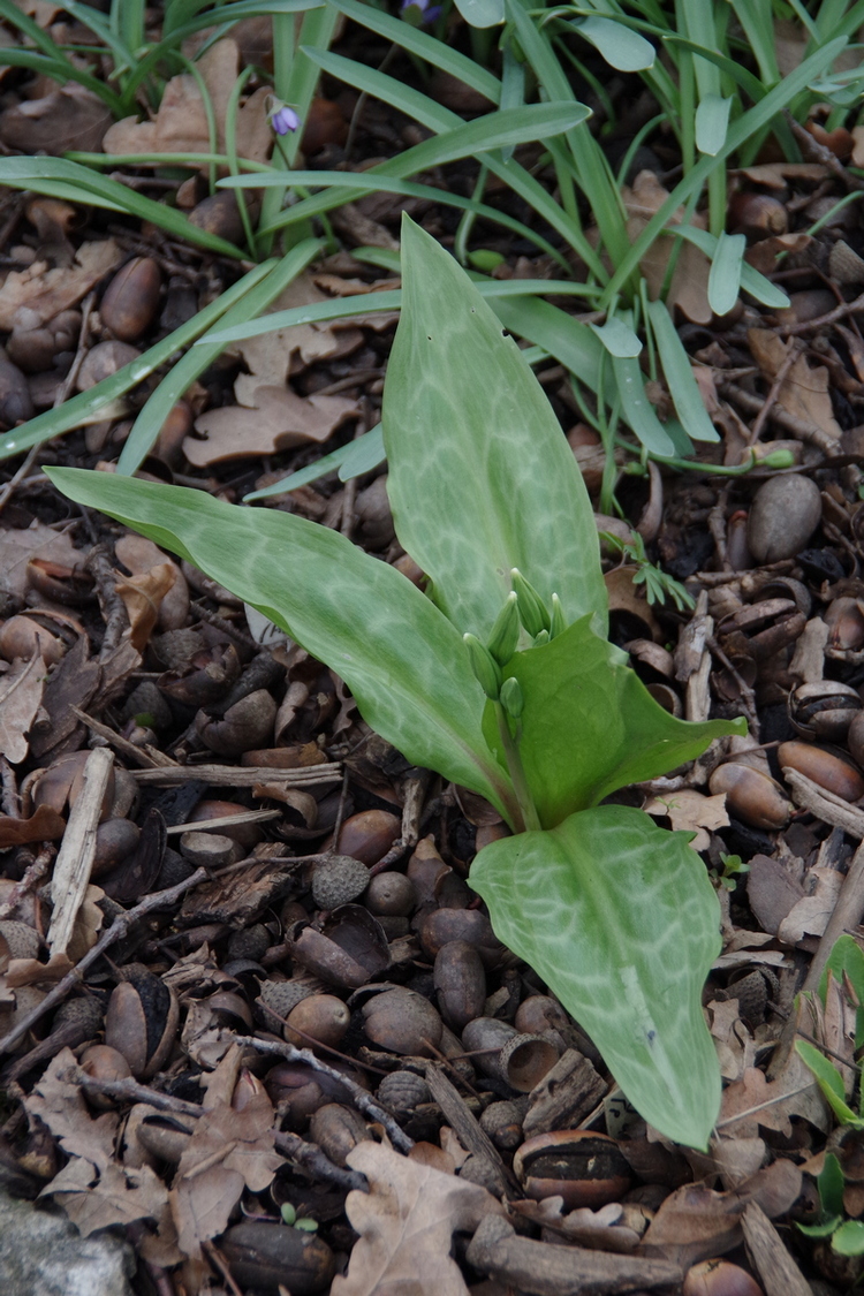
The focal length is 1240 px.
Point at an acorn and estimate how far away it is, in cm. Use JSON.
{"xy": [573, 1168], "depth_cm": 22.8}
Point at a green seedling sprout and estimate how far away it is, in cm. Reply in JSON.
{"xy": [542, 697], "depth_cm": 23.8}
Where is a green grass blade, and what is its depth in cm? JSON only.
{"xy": [730, 144], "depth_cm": 33.5}
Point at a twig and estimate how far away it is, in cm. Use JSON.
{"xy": [341, 1078], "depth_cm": 24.3}
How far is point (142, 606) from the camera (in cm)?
31.7
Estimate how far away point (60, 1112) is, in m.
0.235
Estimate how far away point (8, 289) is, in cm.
37.4
